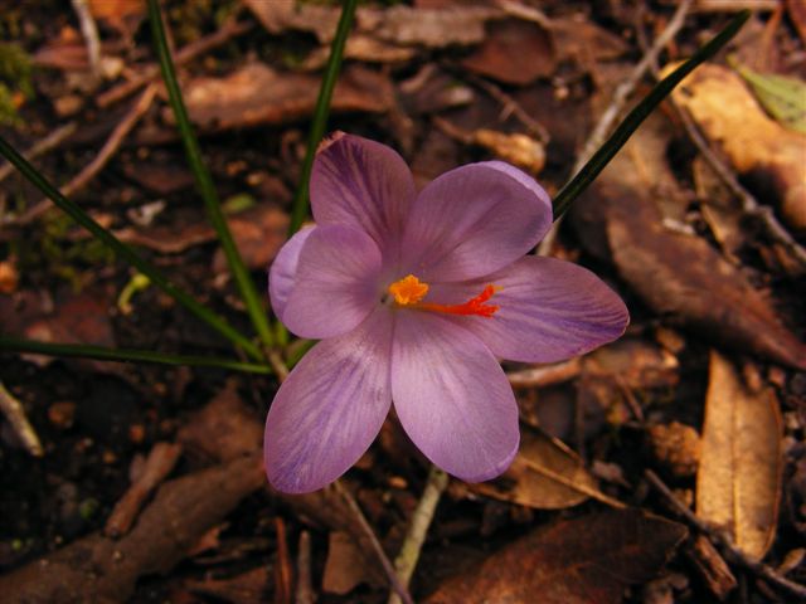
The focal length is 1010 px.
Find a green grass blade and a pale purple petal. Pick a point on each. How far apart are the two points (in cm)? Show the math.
Green grass blade: pixel (640, 116), depth ≈ 11.1 cm
Pale purple petal: pixel (542, 311), depth ≈ 12.1 cm
Difference across the image ≈ 2.4 cm
Depth difference = 12.1 - 11.1 = 1.0 cm
Total distance = sqrt(difference across the image^2 + depth difference^2) = sqrt(2.4^2 + 1.0^2) = 2.6 cm
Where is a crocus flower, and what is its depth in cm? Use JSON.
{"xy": [418, 315], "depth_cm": 12.7}
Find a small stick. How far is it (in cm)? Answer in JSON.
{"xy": [739, 189], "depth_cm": 16.4}
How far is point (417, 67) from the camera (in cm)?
18.4
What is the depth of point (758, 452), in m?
0.14
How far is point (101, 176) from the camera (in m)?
0.17
